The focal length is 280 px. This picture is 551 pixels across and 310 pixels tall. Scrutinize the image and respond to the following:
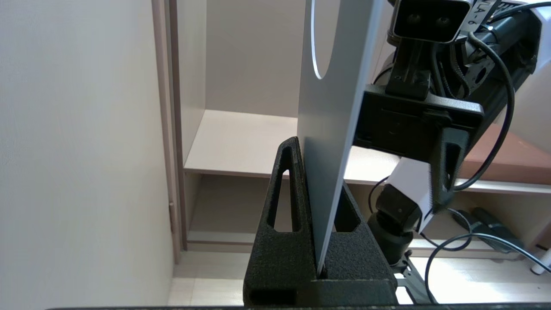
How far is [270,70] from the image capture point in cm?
115.3

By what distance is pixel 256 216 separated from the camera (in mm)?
1154

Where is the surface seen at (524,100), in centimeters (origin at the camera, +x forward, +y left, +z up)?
(117.9, -108.5, 25.1)

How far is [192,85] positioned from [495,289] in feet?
4.613

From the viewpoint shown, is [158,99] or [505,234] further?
[505,234]

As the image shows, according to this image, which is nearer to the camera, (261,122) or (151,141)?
(151,141)

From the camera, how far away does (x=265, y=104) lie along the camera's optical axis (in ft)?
4.026

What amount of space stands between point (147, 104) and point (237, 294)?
0.675 metres

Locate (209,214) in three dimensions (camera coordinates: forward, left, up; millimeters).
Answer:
(1117, 251, -224)

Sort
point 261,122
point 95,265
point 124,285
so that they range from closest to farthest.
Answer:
point 95,265, point 124,285, point 261,122

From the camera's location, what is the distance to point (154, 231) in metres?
0.698

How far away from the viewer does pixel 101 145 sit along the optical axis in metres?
0.396

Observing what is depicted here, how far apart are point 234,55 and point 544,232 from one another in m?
1.461

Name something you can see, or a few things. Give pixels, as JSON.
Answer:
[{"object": "sign", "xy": [331, 129]}]

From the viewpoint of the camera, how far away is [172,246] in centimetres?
92.1

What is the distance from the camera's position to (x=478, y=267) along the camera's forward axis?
1192mm

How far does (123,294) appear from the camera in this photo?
50.2cm

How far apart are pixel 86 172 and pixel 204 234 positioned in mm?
727
